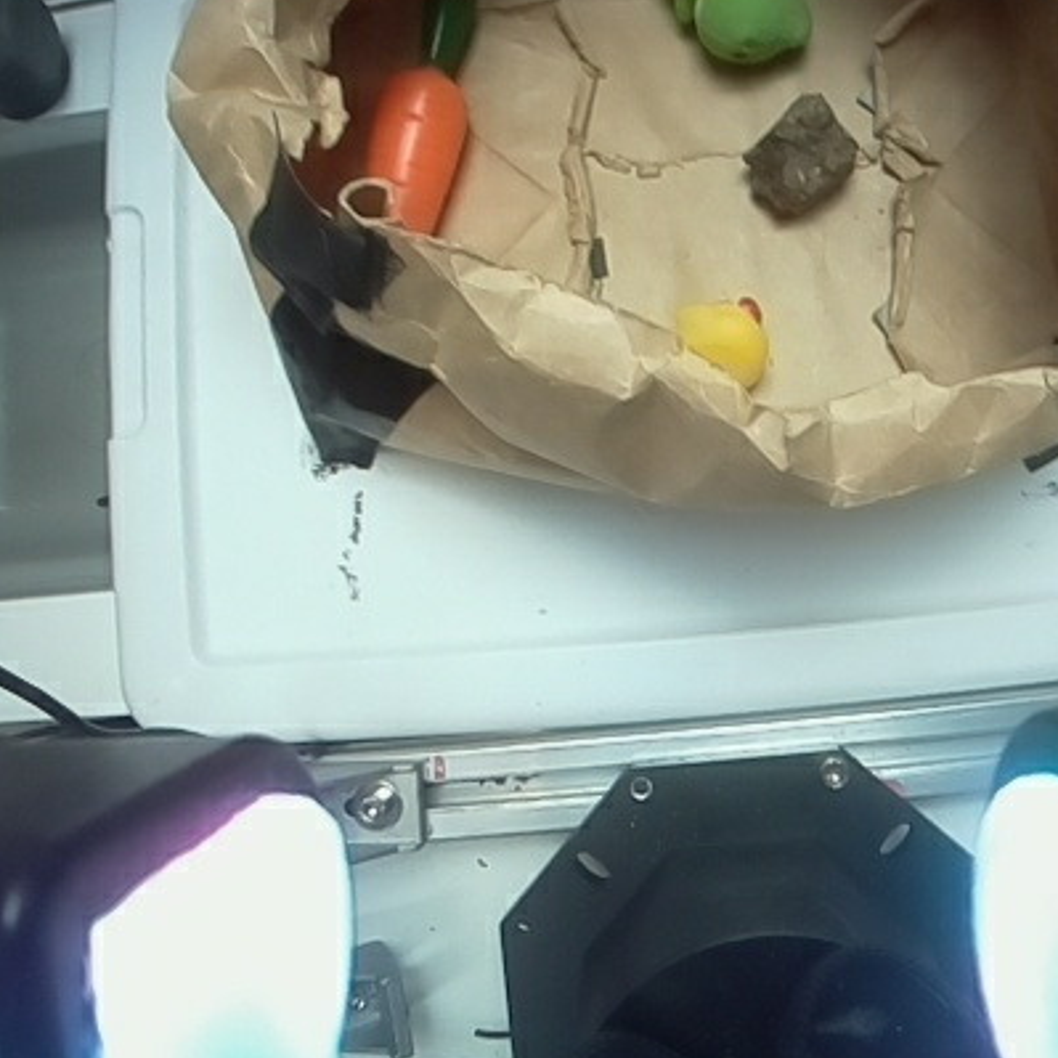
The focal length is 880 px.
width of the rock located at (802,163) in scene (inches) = 1.4
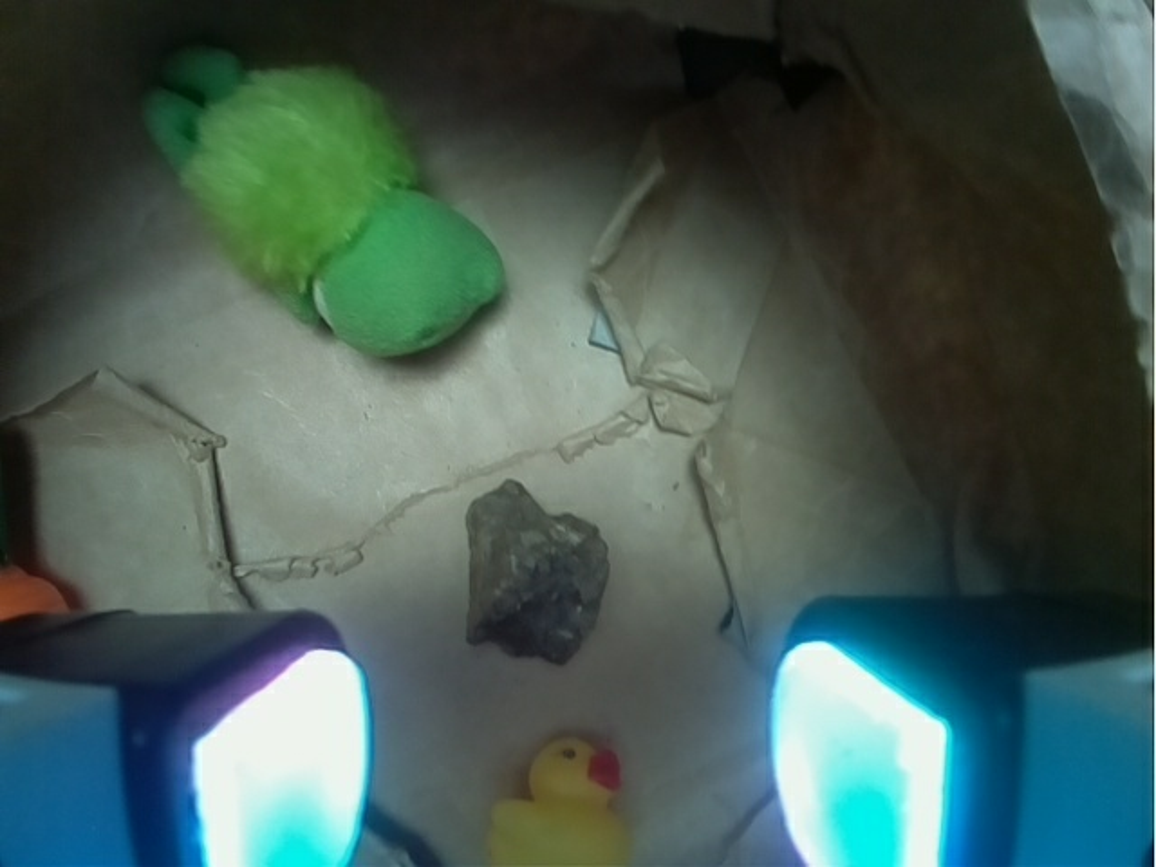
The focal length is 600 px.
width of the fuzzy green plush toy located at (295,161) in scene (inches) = 1.6
